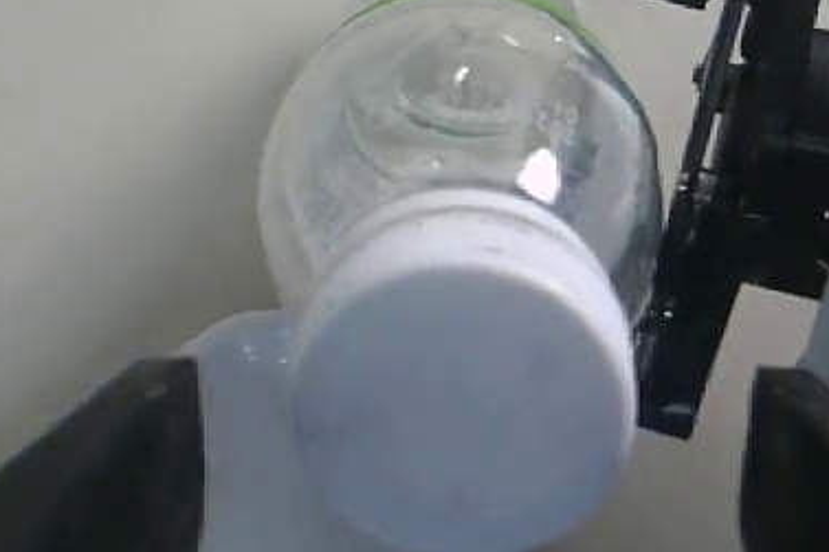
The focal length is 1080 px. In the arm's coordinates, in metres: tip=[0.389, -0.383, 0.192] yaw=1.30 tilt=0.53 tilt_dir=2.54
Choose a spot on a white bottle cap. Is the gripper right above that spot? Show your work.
White bottle cap: pixel (469, 403)
Spot straight below the gripper: (489, 444)
Error right in the picture: about -0.004 m
Error up in the picture: about 0.005 m
Picture right, in the arm's axes = (cos(yaw), sin(yaw)) = (cos(1.30), sin(1.30)) = (0.267, 0.964)
Picture up, in the arm's axes = (-sin(yaw), cos(yaw)) = (-0.964, 0.267)
Move = error right * picture right + error up * picture up = -0.004 * (0.267, 0.964) + 0.005 * (-0.964, 0.267) = (-0.006, -0.003) m
Goal = tip + move = (0.389, -0.383) + (-0.006, -0.003) = (0.383, -0.386) m
Length of the move = sqrt((-0.006)^2 + (-0.003)^2) = 0.007 m
Lined up (within 0.02 m)? 0.007 < 0.02, so yes
